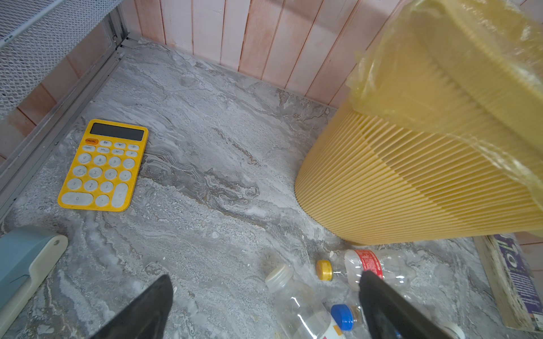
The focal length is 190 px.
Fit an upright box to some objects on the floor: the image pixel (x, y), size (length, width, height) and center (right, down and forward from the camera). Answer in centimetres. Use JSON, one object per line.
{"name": "yellow calculator", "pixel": [102, 175], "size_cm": [13.6, 8.7, 1.7], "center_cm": [-25.5, -0.7, 29.3]}

